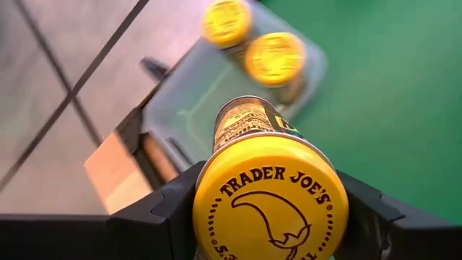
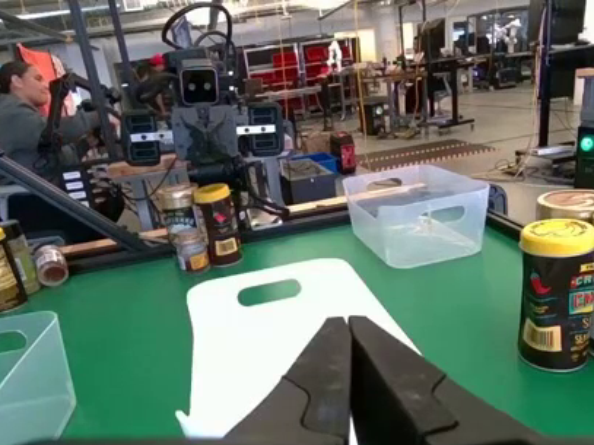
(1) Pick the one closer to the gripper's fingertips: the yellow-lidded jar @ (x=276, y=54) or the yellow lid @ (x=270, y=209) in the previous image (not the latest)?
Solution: The yellow lid
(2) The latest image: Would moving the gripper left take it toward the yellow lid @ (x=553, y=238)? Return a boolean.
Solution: False
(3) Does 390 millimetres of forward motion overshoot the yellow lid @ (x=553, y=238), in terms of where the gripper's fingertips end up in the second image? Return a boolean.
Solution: True
